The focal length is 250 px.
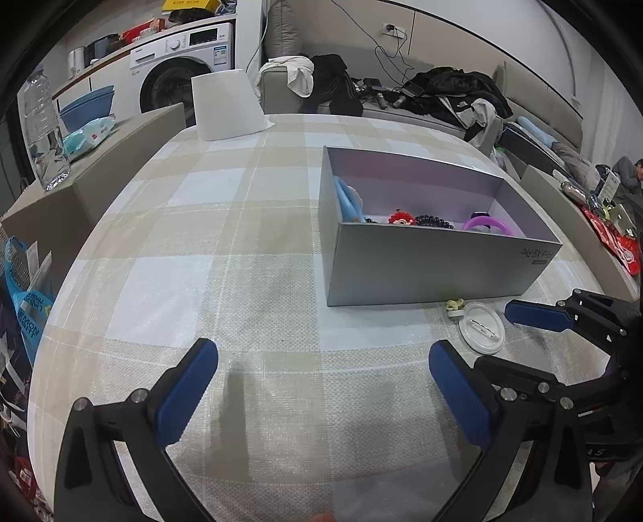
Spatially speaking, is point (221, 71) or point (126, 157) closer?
point (221, 71)

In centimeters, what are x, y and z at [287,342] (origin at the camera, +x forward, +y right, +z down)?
(13.5, -1.9, 3.8)

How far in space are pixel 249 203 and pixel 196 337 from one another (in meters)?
0.137

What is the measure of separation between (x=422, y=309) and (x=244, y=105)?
15.46 inches

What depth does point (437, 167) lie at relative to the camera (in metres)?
0.179

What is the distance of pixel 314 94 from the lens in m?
0.910

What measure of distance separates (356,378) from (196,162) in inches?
12.58

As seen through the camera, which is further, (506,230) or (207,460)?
(506,230)

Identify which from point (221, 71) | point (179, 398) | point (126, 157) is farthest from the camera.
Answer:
point (126, 157)

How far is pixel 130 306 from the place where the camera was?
5.31 inches

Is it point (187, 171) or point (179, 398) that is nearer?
point (179, 398)

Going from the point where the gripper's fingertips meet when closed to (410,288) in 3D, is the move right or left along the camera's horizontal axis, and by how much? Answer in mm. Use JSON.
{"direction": "right", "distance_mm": 54}

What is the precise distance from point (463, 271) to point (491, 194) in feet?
0.430

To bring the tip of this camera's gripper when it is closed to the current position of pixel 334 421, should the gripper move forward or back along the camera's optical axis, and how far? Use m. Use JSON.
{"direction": "back", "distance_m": 0.023}

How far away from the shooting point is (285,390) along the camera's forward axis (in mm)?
116

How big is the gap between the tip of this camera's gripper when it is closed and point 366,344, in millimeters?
27

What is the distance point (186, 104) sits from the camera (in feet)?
3.115

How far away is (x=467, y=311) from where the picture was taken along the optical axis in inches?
5.99

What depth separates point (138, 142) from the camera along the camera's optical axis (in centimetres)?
30.7

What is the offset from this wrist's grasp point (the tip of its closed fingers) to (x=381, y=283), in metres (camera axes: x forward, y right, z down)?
(0.007, 0.034, -0.029)

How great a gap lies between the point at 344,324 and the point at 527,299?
176 mm

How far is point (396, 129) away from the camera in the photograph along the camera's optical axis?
1.444 ft

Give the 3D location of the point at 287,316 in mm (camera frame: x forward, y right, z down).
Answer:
(146, -20, 25)

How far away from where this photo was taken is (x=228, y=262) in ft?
0.556

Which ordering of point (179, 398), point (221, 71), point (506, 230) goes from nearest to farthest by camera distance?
1. point (179, 398)
2. point (506, 230)
3. point (221, 71)

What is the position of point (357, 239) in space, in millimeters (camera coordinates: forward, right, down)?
(110, 16, -16)

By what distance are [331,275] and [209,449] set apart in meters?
0.111
